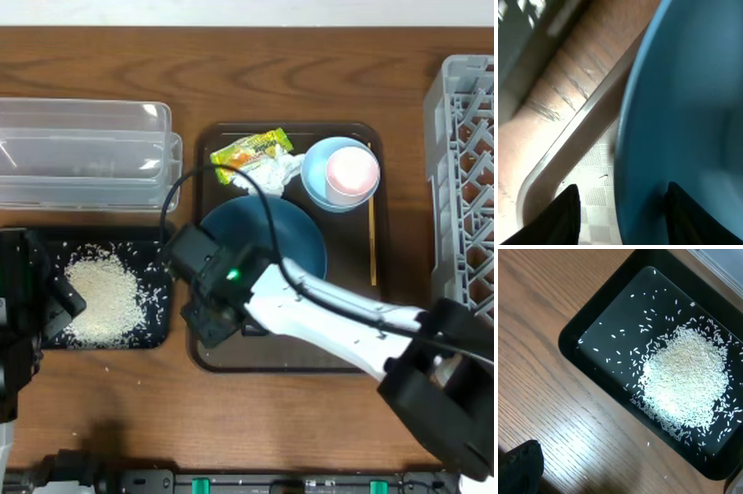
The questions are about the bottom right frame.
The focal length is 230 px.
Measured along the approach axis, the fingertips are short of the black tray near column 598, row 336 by 0.23 metres.
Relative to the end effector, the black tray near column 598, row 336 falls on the left.
